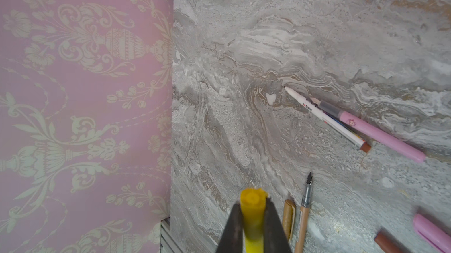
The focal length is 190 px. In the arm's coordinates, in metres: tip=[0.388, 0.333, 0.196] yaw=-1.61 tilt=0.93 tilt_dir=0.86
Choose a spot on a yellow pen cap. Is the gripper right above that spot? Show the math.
Yellow pen cap: pixel (253, 218)
Spot straight below the gripper: (363, 158)
Gap right in the image ≈ 0.009 m (measured parallel to the ground, though from here the point appears left of the landing spot)
Gap up in the image ≈ 0.003 m
Image right, in the arm's axes = (cos(yaw), sin(yaw)) = (cos(-1.61), sin(-1.61)) = (-0.039, -0.999)
Image up, in the arm's axes = (-sin(yaw), cos(yaw)) = (0.999, -0.039)
Move = gap right × image right + gap up × image up = 0.009 × (-0.039, -0.999) + 0.003 × (0.999, -0.039) = (0.003, -0.009) m
Target = tip + move = (0.388, 0.333) + (0.003, -0.009) = (0.391, 0.324) m
Length of the move = √(0.003² + (-0.009)²) = 0.009 m
Lined up (within 0.02 m)? 0.009 < 0.02, so yes
